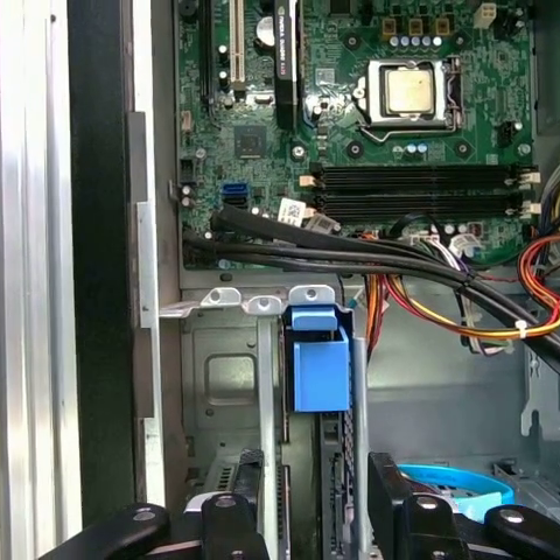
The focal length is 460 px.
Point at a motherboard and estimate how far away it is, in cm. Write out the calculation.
Pixel: (338, 117)
Edge pixels: (179, 131), (531, 131)
Size in the image = 531 - 179 = 352 px
Physical size: about 24.3 cm
Depth = focal length * physical size / size in the image = 460 * 24.3 / 352 = 31.8 cm
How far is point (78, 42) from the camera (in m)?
0.153
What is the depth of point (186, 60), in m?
0.311
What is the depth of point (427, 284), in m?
0.332
